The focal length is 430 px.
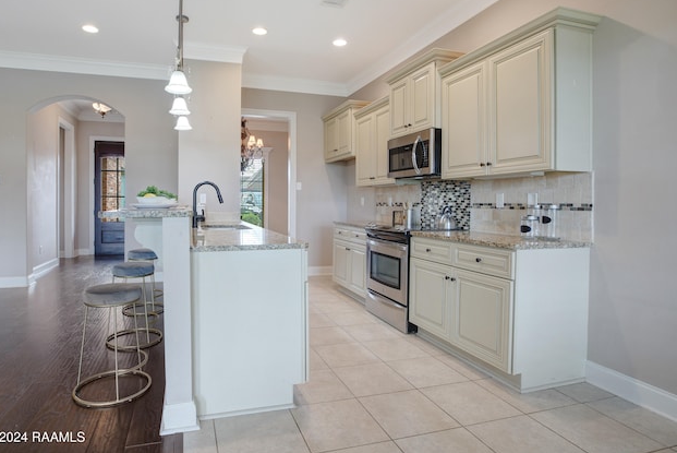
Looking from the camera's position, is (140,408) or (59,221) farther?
(59,221)

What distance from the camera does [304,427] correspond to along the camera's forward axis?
6.84ft

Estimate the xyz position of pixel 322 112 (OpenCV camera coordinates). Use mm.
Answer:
(-234, -1624, 6167)

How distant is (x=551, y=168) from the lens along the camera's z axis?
8.16 feet

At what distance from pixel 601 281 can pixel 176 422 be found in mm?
2422

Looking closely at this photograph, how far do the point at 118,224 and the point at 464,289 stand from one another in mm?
7607

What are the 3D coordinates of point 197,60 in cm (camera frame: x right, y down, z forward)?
(-152, -179, 465)

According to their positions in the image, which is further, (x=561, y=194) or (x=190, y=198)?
(x=190, y=198)

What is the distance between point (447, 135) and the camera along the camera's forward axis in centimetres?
341

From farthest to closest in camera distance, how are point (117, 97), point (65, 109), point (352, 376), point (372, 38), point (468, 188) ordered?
point (65, 109), point (117, 97), point (372, 38), point (468, 188), point (352, 376)

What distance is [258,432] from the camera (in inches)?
79.9

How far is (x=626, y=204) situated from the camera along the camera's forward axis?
2369 mm

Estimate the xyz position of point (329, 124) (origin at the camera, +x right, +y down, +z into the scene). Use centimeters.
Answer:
(-12, -140, 596)

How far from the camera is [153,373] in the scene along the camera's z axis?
2721mm

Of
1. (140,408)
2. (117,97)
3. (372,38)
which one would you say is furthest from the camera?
(117,97)

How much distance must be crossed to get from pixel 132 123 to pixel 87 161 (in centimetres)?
346

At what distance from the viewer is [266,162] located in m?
9.03

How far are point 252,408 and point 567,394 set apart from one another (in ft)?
5.77

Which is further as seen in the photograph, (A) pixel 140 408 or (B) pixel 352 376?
(B) pixel 352 376

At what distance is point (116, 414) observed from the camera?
7.15 feet

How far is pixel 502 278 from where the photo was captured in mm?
2516

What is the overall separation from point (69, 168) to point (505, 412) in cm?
814

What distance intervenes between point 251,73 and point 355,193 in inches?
83.0
